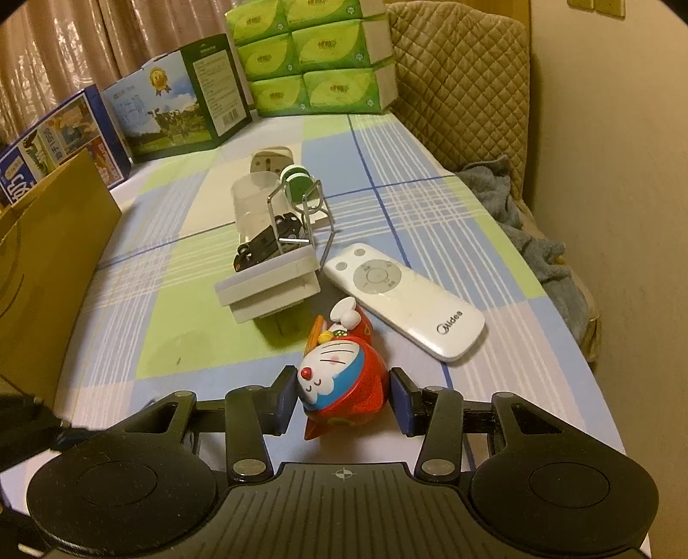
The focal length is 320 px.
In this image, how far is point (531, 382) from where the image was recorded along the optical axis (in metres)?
0.162

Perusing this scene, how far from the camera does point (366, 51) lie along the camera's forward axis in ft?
1.220

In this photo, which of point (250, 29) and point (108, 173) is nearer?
point (250, 29)

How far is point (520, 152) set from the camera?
0.668 meters

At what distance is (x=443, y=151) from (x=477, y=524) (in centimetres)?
76.9

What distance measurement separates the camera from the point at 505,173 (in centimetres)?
68.8

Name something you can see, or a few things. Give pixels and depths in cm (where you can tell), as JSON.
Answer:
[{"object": "brown cardboard box", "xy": [43, 258]}, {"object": "white plug block", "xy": [271, 288], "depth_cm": 18.5}, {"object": "white remote", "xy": [404, 301], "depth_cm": 19.9}, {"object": "black toy car", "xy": [267, 241], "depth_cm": 25.7}, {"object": "wire rack", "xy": [305, 202]}, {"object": "clear tub", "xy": [254, 202]}]

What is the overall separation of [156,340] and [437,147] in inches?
27.06

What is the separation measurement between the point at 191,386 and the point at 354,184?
251 millimetres

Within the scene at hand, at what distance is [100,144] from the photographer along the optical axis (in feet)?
1.432

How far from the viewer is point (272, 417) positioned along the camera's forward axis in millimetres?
95

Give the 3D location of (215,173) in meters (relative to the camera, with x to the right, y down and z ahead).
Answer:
(-0.184, -0.180, 0.419)

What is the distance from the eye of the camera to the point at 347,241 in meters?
0.269

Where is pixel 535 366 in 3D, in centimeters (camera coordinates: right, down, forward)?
(11.7, 4.2, 16.7)

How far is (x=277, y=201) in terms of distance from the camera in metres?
0.301

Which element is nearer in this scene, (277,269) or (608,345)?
(277,269)

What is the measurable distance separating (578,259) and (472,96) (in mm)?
490

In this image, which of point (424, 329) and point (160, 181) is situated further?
point (160, 181)
